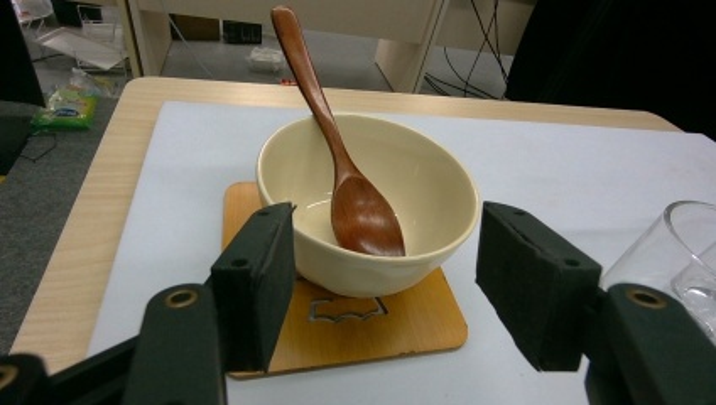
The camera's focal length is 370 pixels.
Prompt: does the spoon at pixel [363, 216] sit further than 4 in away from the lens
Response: Yes.

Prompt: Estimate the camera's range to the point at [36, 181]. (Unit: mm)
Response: 1071

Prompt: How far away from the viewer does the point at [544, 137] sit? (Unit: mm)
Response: 424

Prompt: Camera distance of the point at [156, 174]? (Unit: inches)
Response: 10.4

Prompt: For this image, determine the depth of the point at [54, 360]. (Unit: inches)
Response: 7.2

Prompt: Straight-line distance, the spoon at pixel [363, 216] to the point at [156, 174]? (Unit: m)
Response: 0.161

